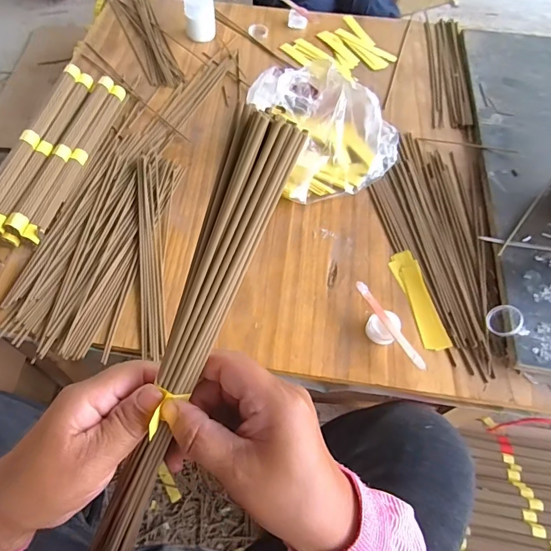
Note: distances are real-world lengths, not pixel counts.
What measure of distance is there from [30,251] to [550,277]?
66.9 centimetres

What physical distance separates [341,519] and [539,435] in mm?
861

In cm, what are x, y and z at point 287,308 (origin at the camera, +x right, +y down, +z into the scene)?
(1.4, 4.2, 50.8)

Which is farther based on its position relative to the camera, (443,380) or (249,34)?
(249,34)

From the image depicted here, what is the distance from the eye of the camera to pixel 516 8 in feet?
5.571

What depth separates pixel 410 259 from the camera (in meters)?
0.554

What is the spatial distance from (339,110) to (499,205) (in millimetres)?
265

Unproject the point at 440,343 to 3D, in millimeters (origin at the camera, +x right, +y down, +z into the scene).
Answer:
(195, 83, 497)

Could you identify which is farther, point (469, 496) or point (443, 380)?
point (443, 380)

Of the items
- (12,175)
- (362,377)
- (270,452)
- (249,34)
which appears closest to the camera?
(270,452)

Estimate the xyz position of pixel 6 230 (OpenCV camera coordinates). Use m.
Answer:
(-0.346, -0.057, 0.495)

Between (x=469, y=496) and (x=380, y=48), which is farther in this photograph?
(x=380, y=48)

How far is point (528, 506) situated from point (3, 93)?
5.667 ft

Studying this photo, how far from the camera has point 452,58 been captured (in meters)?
0.790

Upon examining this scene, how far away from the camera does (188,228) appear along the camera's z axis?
559 mm

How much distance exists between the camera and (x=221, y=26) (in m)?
0.807

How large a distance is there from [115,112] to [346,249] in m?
0.431

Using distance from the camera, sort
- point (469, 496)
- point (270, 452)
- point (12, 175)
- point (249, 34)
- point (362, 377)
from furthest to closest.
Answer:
point (249, 34) → point (12, 175) → point (362, 377) → point (469, 496) → point (270, 452)

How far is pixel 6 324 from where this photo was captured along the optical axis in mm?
459

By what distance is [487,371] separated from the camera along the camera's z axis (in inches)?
19.04

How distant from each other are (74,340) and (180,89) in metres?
0.471

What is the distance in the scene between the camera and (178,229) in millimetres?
551

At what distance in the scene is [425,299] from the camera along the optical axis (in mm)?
528
